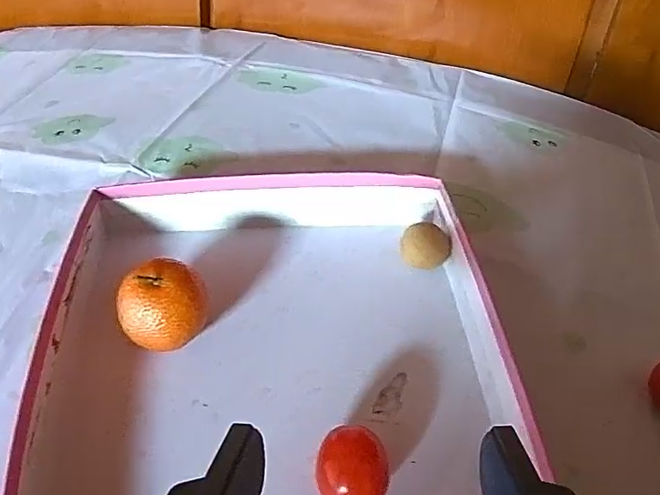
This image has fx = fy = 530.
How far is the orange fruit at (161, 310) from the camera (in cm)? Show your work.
Physical span: about 3.7 cm
Endpoints: (161, 257), (161, 350)
Apparent span = 350 - 257 = 93 px
Distance = focal length * physical span / apparent span = 530 * 3.7 / 93 = 21.1 cm
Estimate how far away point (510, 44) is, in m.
0.433
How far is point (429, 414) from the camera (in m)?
0.211
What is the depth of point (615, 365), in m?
0.244
